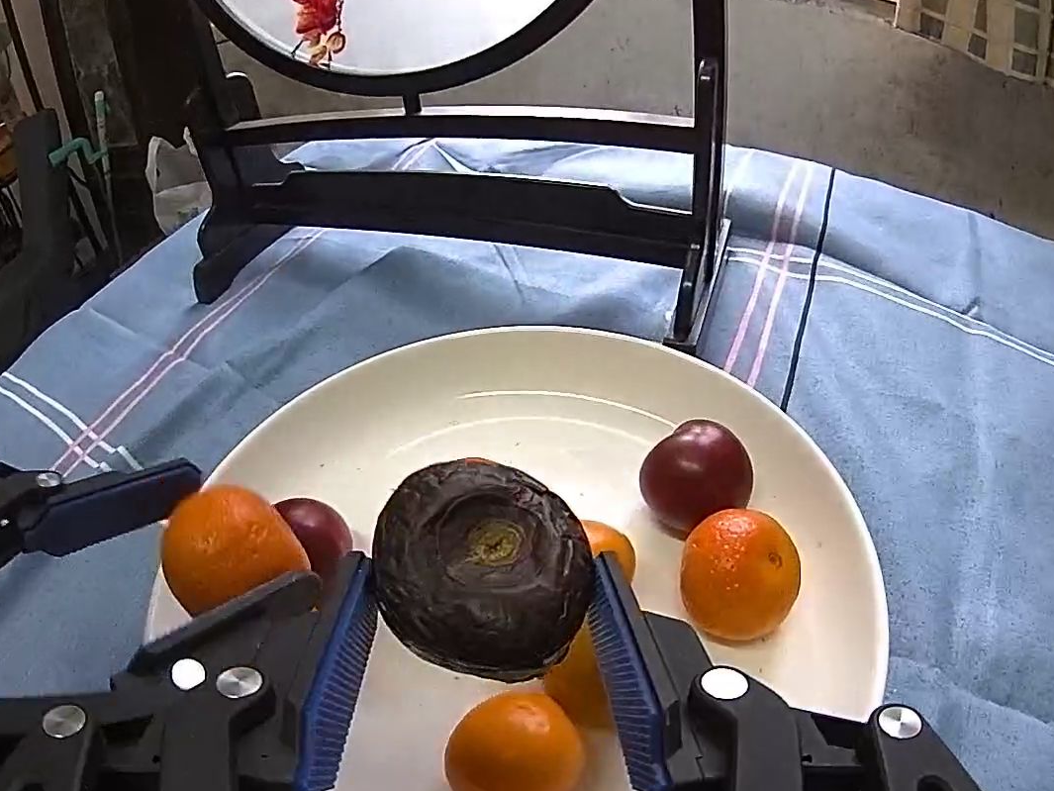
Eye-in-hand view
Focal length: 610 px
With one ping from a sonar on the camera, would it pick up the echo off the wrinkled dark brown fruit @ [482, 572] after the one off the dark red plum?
no
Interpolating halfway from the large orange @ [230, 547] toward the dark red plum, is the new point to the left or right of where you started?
right
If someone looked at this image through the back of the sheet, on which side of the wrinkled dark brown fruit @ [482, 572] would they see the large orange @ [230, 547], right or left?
right
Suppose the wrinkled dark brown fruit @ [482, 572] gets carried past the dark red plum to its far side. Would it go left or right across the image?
right
